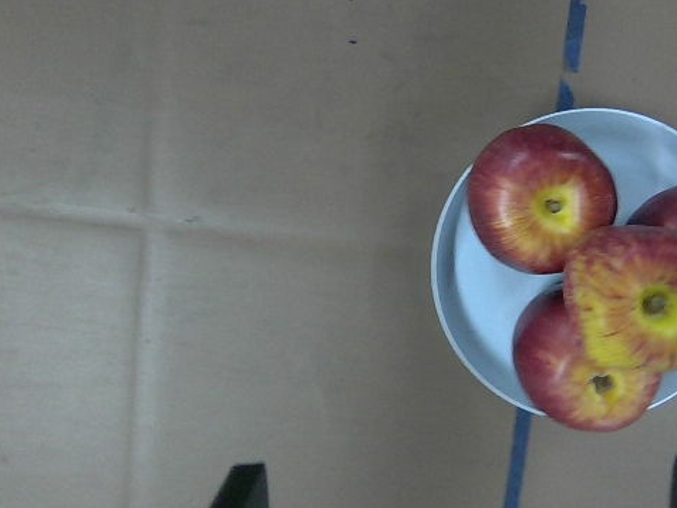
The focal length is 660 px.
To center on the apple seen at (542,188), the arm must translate right.
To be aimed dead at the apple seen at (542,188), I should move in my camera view up.
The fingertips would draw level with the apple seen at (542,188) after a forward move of 16.9 cm.
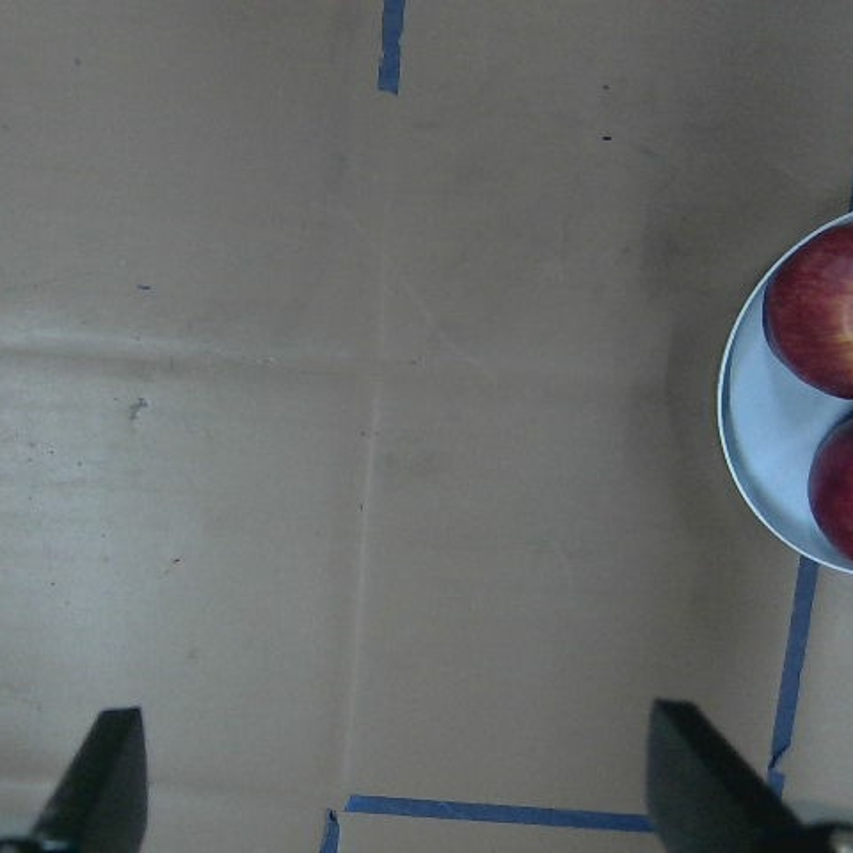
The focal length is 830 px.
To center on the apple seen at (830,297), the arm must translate right.
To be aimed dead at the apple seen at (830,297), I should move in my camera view up.
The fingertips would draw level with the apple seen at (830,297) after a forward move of 19.8 cm.
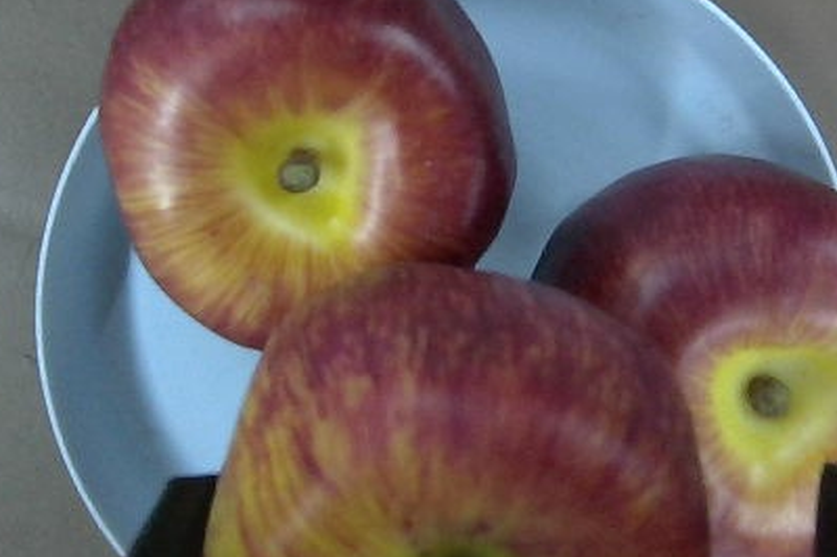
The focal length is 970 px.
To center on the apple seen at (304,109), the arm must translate left.
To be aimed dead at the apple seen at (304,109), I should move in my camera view up.
